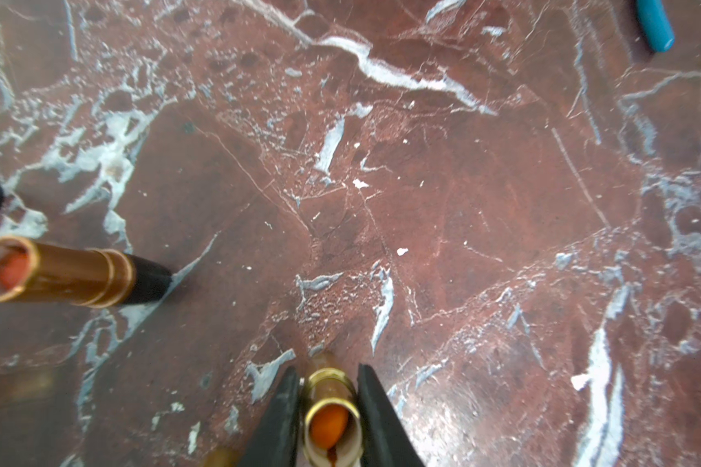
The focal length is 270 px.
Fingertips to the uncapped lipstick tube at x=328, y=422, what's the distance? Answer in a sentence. The gap from the gripper tips to the uncapped lipstick tube at x=328, y=422 is around 18 mm.
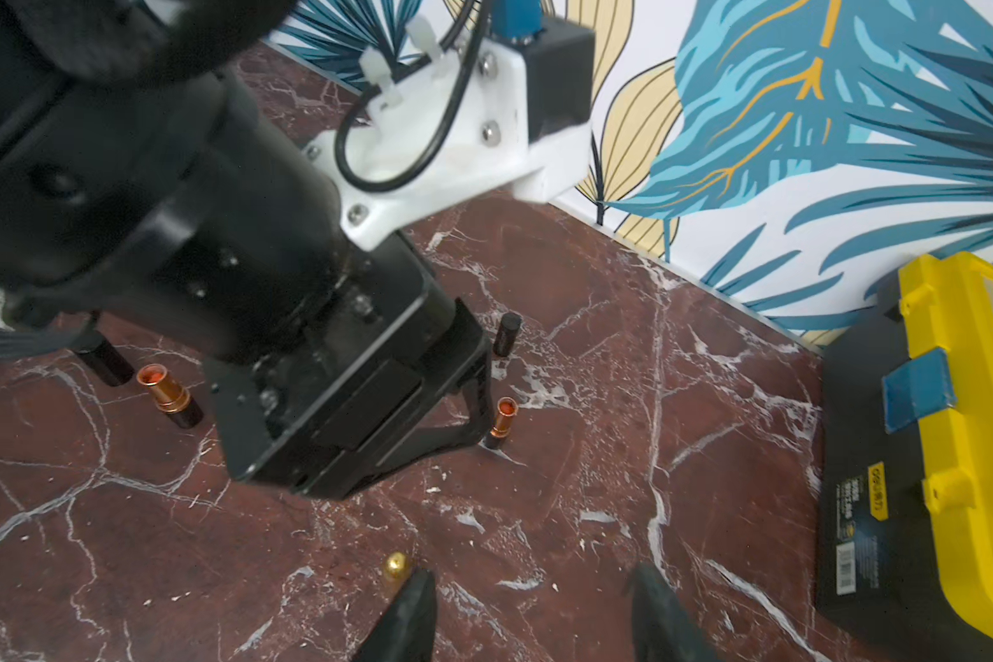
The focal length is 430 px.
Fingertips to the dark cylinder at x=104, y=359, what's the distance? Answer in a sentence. The gap from the gripper tips to the dark cylinder at x=104, y=359 is around 398 mm.
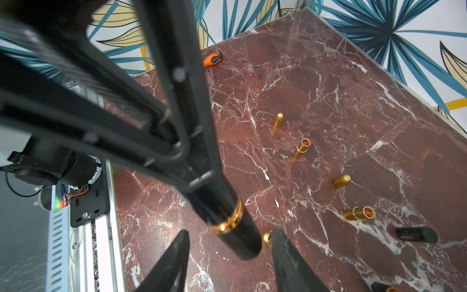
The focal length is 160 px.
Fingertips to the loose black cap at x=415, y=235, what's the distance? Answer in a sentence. The gap from the gripper tips to the loose black cap at x=415, y=235 is around 335 mm.
